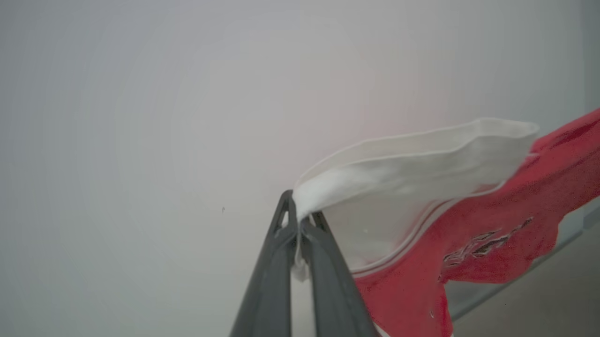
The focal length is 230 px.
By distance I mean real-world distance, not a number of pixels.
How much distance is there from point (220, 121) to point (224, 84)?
0.142ft

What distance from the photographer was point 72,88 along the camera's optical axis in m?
0.236

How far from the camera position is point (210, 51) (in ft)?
0.838

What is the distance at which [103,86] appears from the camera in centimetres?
24.0

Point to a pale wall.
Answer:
[140, 117]

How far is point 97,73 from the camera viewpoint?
238mm

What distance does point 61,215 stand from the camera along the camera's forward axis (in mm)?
251

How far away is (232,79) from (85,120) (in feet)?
0.551

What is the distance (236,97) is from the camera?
0.266 meters

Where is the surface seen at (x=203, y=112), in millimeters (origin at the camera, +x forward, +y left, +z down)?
(263, 110, -57)

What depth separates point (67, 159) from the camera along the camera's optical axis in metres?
0.244

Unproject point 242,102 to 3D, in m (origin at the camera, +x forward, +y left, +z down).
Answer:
(0.268, 0.067, -0.069)

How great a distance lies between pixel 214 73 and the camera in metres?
0.259
